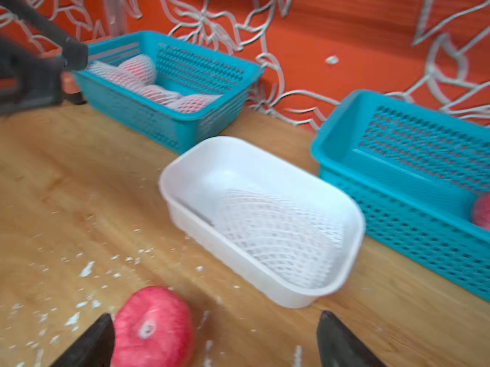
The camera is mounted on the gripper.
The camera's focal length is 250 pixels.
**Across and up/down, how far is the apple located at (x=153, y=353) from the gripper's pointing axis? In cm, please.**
left: 5.2 cm, down: 11.1 cm

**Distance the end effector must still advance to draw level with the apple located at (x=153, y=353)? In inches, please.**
2.2 in

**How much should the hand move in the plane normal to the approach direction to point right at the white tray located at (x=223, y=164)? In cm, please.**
right: 0.7 cm, down: 7.3 cm

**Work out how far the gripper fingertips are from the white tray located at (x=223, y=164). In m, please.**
0.346 m

